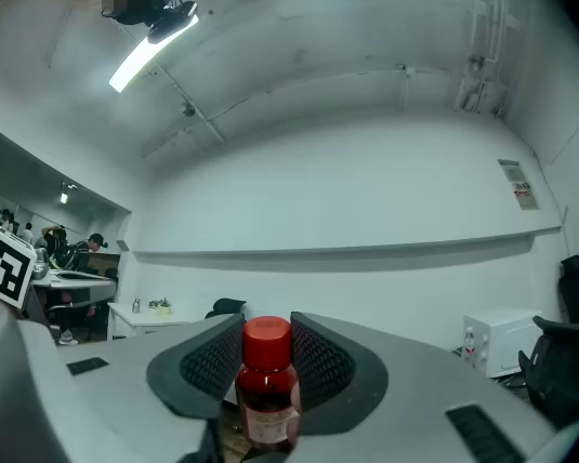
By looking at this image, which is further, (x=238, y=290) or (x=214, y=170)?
(x=214, y=170)

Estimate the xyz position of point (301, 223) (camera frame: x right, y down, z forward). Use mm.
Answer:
(96, -65, 1305)

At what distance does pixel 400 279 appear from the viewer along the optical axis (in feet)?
3.570

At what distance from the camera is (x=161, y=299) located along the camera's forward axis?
161.5cm

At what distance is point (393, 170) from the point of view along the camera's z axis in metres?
1.256

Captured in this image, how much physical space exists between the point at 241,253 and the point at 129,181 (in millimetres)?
2720

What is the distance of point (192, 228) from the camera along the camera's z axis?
165.0cm

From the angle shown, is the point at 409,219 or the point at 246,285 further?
the point at 246,285

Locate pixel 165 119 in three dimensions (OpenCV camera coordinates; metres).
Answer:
(-1.854, -1.757, 1.777)

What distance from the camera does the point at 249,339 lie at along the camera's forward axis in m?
0.088

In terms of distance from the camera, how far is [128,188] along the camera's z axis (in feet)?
6.653

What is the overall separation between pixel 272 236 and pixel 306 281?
46.4 cm

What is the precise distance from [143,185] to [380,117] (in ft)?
12.778

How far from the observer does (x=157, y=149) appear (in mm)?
2172

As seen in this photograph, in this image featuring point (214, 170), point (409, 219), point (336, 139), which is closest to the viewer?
point (409, 219)

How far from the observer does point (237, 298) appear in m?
1.375

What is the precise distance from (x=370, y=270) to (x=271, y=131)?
1.959 metres

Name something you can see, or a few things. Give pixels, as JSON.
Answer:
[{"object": "small red bottle", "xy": [268, 396]}]
